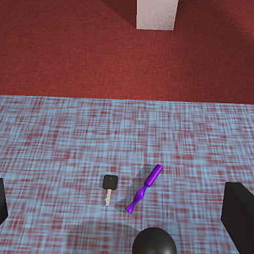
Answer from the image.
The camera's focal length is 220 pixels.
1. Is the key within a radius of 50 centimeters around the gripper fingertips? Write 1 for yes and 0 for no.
1
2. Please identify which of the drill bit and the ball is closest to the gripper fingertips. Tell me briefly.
Looks like the ball.
